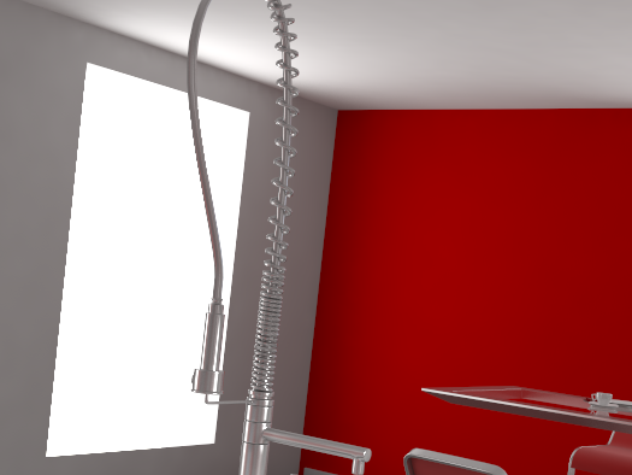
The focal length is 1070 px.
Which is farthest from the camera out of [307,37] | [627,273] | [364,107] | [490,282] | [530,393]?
[364,107]

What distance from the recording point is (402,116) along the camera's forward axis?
7220 millimetres

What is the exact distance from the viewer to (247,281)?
6910 mm

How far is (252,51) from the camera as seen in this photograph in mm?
5987

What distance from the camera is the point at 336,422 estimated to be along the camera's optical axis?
7287mm

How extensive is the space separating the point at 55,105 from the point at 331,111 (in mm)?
2342

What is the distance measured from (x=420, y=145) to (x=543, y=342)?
1.59 metres

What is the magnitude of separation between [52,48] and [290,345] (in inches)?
104

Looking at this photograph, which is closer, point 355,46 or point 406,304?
point 355,46

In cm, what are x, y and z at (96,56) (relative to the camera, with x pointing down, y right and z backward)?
(-96, -116, -587)

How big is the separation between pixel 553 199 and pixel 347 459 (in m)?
2.26

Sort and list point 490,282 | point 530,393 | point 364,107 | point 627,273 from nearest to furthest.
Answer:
point 530,393, point 627,273, point 490,282, point 364,107

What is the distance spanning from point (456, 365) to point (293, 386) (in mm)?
1226

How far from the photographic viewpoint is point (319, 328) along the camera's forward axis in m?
7.46

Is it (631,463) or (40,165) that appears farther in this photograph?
(40,165)

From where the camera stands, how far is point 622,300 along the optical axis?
6130mm

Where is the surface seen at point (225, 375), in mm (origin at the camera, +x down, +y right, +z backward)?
(877, -572, -6795)

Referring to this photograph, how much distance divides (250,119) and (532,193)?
1829 mm

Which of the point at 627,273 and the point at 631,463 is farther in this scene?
the point at 627,273

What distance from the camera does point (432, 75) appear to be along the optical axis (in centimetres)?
602

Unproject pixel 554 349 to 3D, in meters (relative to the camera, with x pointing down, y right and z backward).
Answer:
(0.67, 1.44, -6.36)

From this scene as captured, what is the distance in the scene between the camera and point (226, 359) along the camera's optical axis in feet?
22.3

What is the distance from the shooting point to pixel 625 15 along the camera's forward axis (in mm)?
4382
